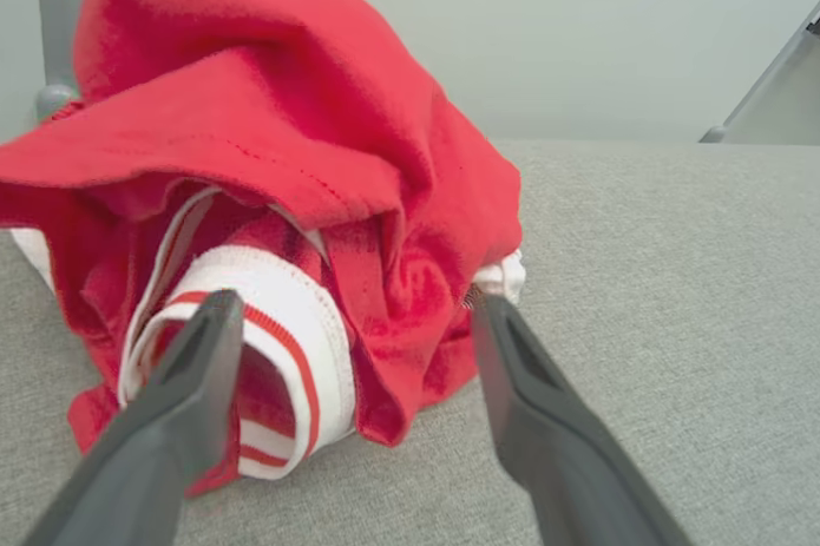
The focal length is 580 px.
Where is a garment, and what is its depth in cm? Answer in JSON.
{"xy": [264, 165], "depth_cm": 13.9}
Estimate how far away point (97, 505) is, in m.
0.067
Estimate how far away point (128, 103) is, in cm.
15.6
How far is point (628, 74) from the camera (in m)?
0.770
